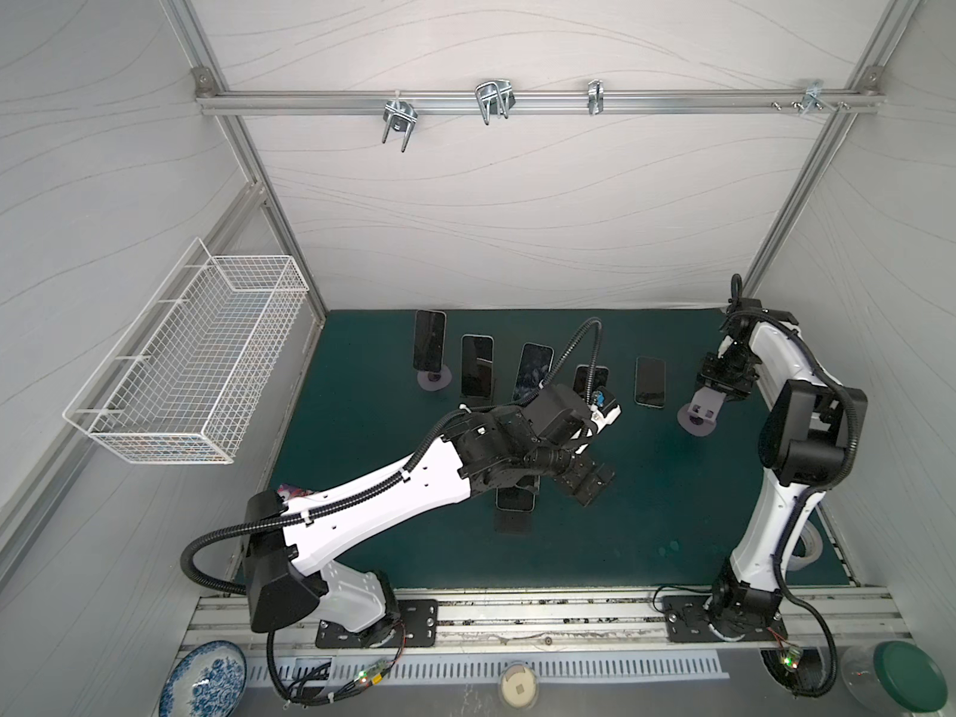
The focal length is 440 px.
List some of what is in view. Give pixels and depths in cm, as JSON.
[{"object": "black phone", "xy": [650, 391], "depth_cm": 106.5}, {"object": "white vented cable duct", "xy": [339, 670], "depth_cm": 71.1}, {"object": "black phone", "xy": [428, 357], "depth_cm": 102.3}, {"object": "aluminium base rail", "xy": [818, 622], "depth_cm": 71.5}, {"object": "white wire basket", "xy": [181, 389], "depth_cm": 68.7}, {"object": "black phone on grey stand", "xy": [537, 355], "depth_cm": 97.4}]
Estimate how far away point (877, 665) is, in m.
0.639
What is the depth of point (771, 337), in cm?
68.1
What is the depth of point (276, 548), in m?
0.453
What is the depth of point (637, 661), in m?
0.721
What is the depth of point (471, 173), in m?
0.963
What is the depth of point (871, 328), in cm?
82.1
